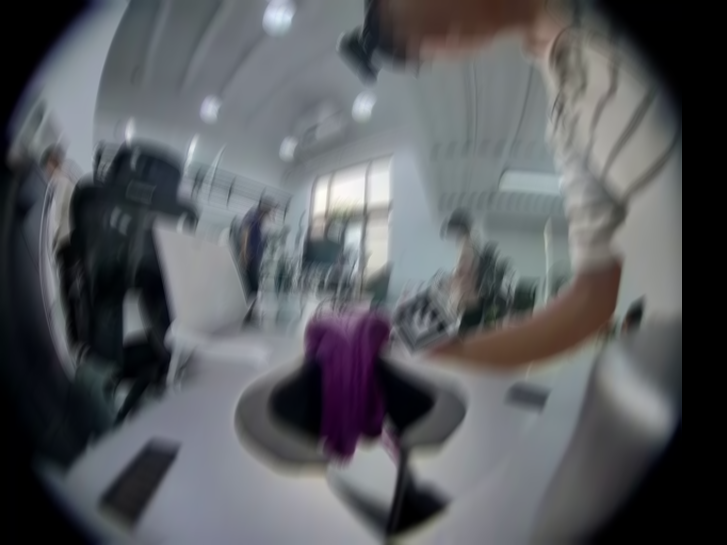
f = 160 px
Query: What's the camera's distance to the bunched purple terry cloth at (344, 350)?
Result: Approx. 0.08 m
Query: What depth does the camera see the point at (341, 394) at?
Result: Approx. 0.08 m
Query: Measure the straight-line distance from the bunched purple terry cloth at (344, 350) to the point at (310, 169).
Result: Approx. 6.51 m
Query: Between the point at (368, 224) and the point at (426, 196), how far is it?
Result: Approx. 1.88 m
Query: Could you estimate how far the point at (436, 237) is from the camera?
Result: Approx. 3.63 m
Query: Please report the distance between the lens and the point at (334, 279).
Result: Approx. 2.02 m
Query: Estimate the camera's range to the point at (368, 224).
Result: Approx. 4.86 m
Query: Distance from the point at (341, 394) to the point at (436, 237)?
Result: Approx. 4.33 m
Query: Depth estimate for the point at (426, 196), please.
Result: Approx. 3.67 m
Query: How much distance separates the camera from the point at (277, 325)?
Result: Approx. 1.91 m
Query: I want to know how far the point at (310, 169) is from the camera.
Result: Approx. 5.26 m
